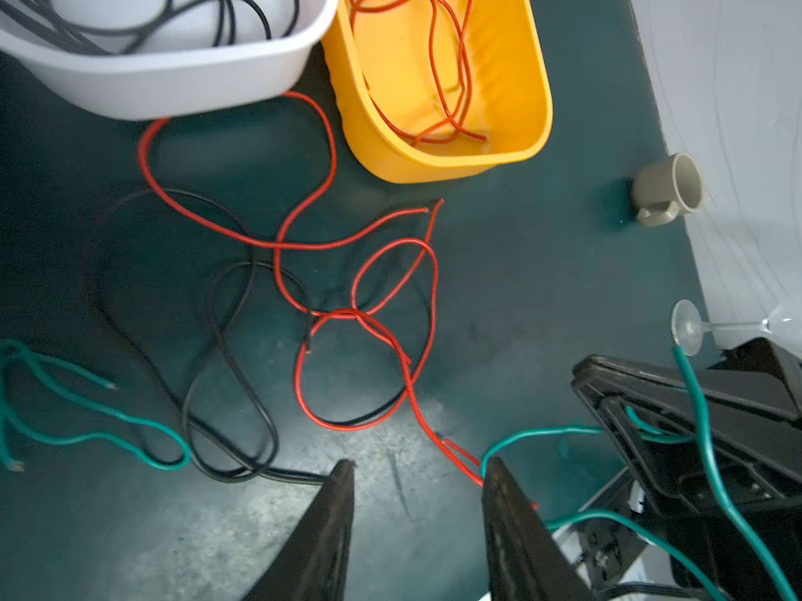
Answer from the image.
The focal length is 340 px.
Measuring sideways from the white plastic tub at (180, 82), which edge of the frame, left or right, could a ruler reach in the shortest distance? Return JSON. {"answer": "left"}
If the camera rolled a half turn around its lens axis, which side of the image would the white plastic tub at (180, 82) be on, right or left? Return JSON. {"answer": "right"}
